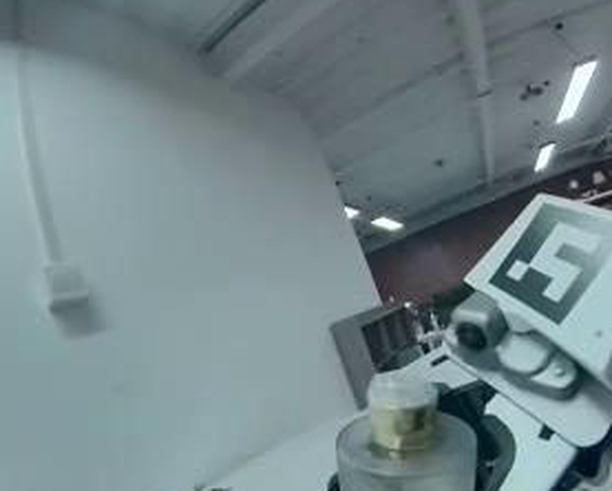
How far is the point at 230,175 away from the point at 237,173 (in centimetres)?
5.4

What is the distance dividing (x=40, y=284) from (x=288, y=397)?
822 millimetres

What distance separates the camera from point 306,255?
1616 mm

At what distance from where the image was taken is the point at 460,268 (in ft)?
15.733

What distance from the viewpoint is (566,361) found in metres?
0.118

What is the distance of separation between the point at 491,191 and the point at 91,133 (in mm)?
5417

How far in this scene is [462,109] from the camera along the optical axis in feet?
9.665

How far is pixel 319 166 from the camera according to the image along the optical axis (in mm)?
2282

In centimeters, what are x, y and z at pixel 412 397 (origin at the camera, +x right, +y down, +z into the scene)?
(4.4, 5.9, 12.2)

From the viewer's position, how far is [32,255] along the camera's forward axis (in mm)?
638

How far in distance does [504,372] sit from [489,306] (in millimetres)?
34

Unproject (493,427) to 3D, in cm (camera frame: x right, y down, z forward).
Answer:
(9.0, 8.0, 12.8)

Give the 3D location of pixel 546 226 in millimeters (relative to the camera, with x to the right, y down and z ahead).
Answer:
(114, -16, 146)

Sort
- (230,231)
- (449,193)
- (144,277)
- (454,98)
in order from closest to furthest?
(144,277) < (230,231) < (454,98) < (449,193)

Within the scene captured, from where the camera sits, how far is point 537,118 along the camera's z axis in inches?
140.89

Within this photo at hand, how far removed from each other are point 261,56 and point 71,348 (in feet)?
5.204

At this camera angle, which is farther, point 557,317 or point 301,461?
point 301,461

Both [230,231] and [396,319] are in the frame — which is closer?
[230,231]

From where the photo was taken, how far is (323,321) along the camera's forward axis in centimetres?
148.7

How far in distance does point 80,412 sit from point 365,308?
63.89 inches

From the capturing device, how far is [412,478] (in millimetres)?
99

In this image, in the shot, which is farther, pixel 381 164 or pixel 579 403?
pixel 381 164

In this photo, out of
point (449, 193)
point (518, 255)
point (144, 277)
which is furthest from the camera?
point (449, 193)
